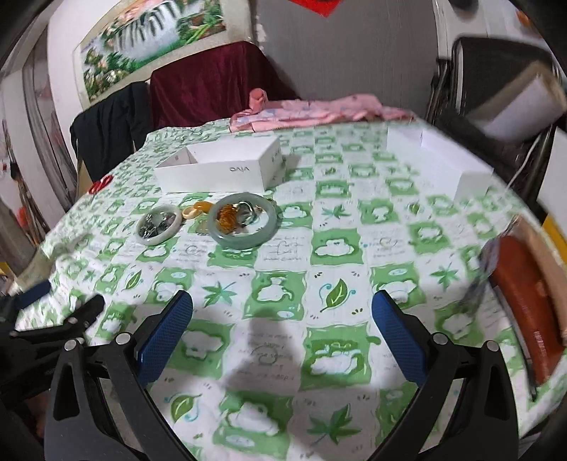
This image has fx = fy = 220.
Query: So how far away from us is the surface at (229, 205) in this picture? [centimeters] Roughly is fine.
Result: about 23 cm
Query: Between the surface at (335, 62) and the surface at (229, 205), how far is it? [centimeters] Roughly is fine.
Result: about 83 cm
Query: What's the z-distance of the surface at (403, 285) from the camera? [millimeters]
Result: about 146 mm
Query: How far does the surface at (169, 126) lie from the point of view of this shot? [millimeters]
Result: about 695 mm
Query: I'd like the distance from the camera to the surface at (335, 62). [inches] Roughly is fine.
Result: about 26 in
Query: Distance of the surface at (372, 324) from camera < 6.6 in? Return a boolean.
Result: true
